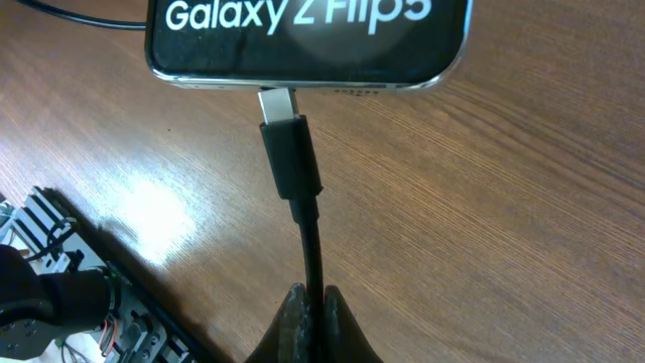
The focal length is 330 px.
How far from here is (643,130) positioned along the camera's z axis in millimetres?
259

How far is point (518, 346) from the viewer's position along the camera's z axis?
258 mm

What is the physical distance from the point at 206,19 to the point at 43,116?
1.871ft

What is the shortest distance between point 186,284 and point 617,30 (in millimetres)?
476

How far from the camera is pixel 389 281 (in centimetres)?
29.6

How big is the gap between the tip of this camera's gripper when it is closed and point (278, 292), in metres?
0.247

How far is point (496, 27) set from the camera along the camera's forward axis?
1.014 feet

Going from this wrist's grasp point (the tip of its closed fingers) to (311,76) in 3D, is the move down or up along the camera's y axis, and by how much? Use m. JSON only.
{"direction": "up", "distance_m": 0.056}

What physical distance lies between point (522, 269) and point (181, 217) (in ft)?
1.134

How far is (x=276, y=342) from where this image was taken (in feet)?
0.201

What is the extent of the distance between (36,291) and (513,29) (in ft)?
1.599

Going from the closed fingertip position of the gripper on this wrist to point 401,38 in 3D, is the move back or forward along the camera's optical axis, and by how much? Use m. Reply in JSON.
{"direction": "back", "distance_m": 0.034}

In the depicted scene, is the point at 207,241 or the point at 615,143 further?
the point at 207,241

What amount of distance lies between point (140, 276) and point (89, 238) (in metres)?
0.082

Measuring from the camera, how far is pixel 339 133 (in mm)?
337

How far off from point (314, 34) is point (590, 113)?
31.0cm

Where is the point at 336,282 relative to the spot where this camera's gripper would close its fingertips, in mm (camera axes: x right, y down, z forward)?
(16, 62, 216)

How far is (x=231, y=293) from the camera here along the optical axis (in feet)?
1.121

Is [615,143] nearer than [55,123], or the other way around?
[615,143]

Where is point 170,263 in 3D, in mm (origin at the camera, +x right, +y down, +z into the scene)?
(-169, 95, 371)

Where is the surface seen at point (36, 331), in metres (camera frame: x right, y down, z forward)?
(-0.238, 0.127, 0.273)

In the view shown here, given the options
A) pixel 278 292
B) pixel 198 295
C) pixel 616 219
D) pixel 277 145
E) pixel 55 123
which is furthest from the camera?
pixel 55 123

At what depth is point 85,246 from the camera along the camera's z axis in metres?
0.377

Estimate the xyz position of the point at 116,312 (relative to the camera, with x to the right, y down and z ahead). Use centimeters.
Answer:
(-21.7, 14.1, 34.6)

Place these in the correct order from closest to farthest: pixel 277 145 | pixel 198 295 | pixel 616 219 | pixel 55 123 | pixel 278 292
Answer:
1. pixel 277 145
2. pixel 616 219
3. pixel 278 292
4. pixel 198 295
5. pixel 55 123

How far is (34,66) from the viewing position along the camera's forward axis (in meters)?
0.512

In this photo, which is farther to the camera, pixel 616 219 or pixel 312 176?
pixel 616 219
